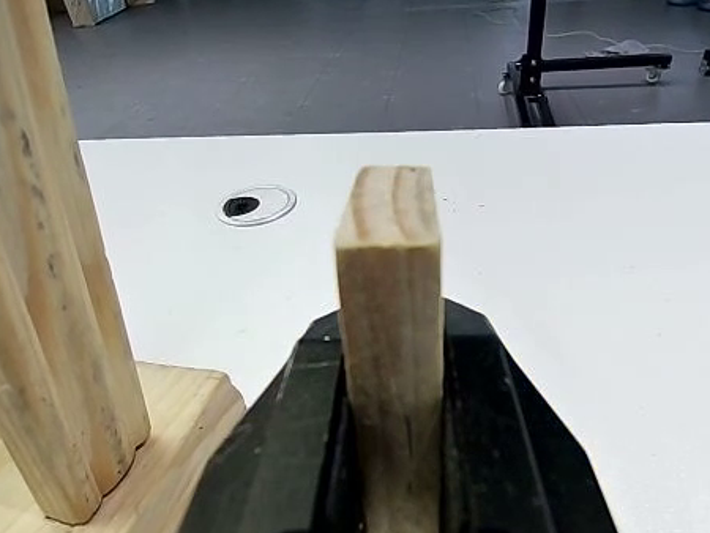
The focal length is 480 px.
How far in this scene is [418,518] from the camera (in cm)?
7.2

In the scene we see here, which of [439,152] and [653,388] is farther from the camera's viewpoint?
[439,152]

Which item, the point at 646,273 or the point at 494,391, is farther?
the point at 646,273

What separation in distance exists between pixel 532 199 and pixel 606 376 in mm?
157

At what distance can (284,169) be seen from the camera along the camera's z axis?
41.4 cm

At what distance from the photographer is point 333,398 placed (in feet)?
0.21

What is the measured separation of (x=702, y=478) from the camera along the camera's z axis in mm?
171

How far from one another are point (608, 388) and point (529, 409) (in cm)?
17.6

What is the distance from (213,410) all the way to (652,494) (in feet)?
0.56

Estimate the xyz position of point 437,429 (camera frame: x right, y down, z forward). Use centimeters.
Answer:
(1.2, 2.3, 6.5)

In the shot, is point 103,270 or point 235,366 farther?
point 235,366

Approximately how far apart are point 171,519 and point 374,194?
15.6 centimetres

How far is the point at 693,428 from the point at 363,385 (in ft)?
0.63

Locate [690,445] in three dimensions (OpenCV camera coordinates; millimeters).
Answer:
(135, 72, 181)

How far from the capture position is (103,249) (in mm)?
135

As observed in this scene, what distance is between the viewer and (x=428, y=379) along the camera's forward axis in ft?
0.20

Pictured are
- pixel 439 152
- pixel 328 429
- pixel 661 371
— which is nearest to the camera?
pixel 328 429

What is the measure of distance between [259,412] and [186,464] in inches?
5.32

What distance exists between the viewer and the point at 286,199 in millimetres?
375

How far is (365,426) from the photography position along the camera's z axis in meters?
0.07

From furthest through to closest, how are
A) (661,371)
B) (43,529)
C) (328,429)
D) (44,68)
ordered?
(661,371) > (43,529) > (44,68) > (328,429)

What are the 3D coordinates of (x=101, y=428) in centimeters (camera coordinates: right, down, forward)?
(-7.7, 5.0, 15.0)

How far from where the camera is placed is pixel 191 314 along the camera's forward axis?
0.28 m
